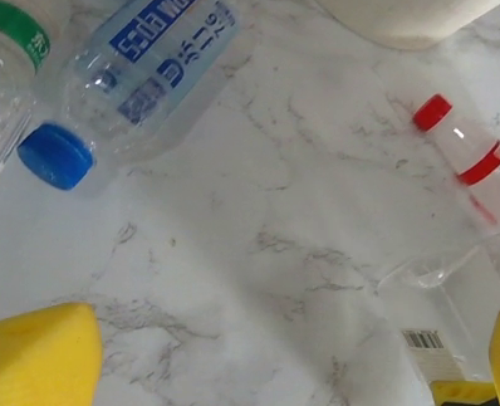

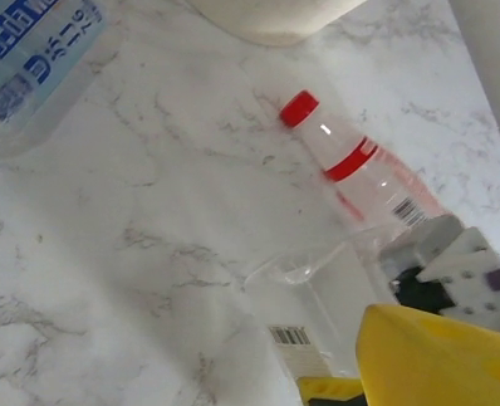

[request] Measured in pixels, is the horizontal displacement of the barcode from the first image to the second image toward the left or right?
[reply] left
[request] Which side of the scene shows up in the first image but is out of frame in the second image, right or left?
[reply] left
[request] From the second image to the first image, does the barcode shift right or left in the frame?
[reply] right
